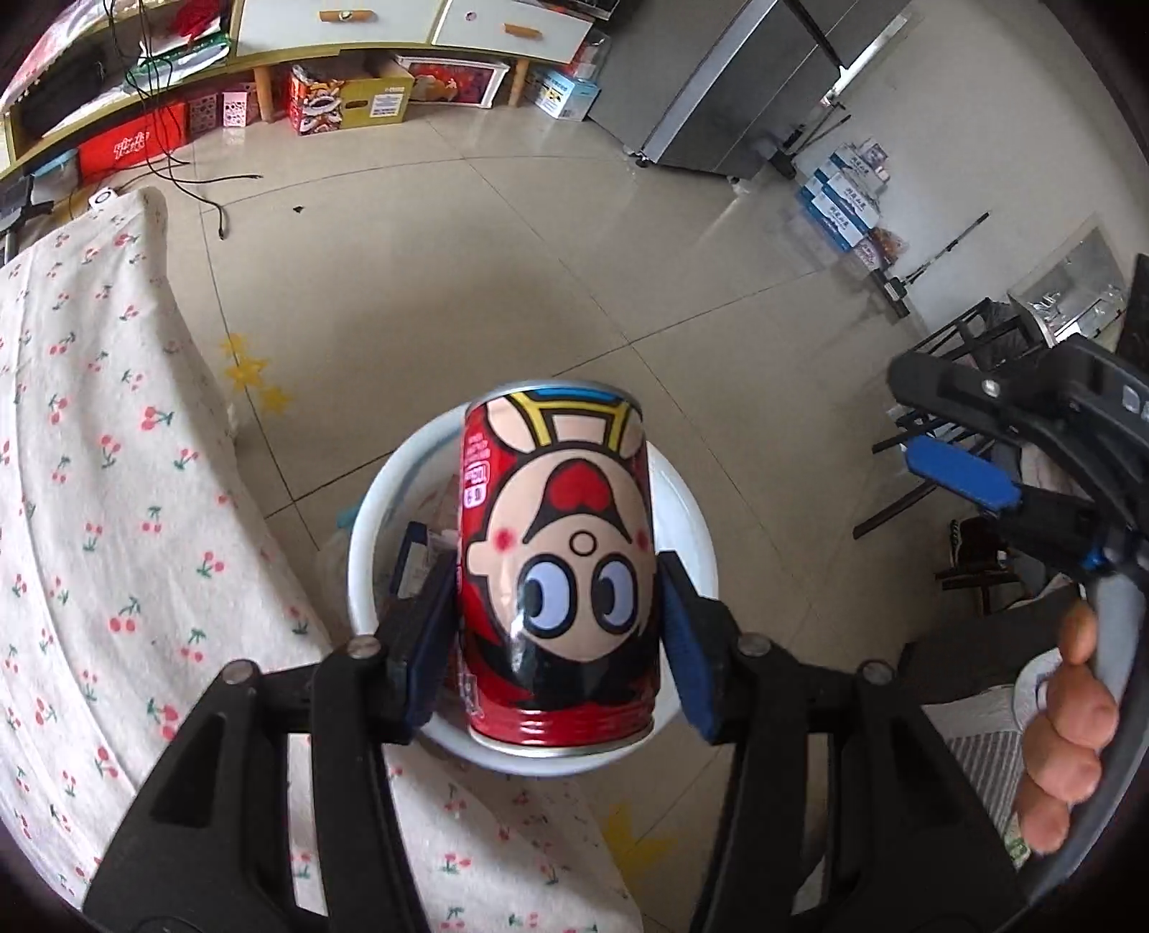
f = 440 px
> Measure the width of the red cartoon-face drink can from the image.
4.5cm
